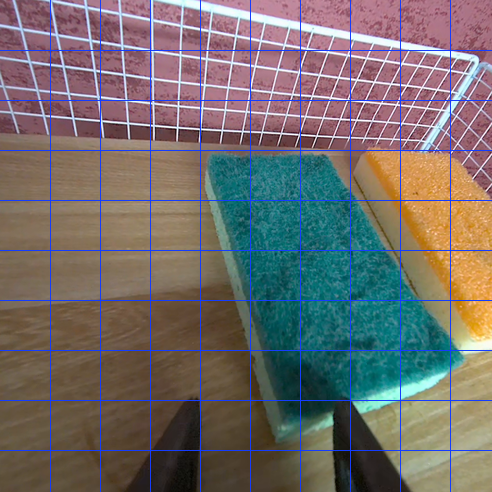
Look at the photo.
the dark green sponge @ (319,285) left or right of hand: right
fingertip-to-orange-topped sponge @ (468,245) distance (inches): 5.1
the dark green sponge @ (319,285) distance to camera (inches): 4.8
